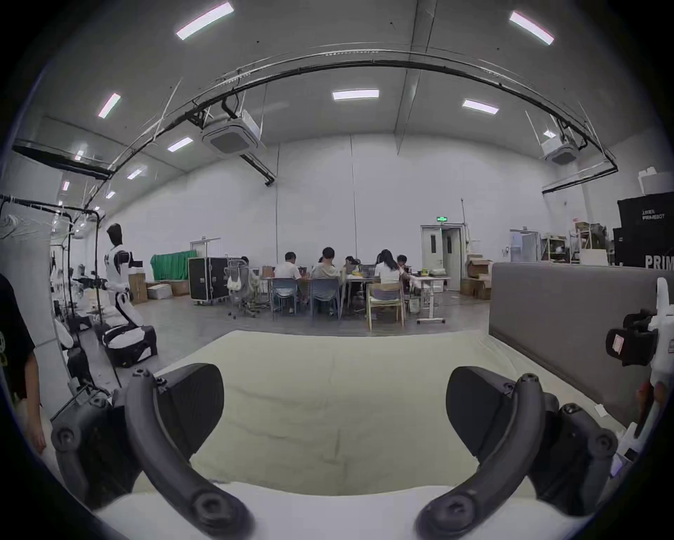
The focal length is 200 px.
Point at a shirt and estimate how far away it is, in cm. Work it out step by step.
Location: (387, 276)
Edge pixels: (375, 270), (399, 279)
Apparent size = √((399 - 375)² + (279 - 270)²) = 26 px
Physical size ≈ 40.4 cm
Distance from the camera = focal length · physical size / apparent size = 200 · 40.4 / 26 = 310.8 cm
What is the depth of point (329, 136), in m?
5.906
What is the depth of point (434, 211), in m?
5.667
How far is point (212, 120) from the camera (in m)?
2.362
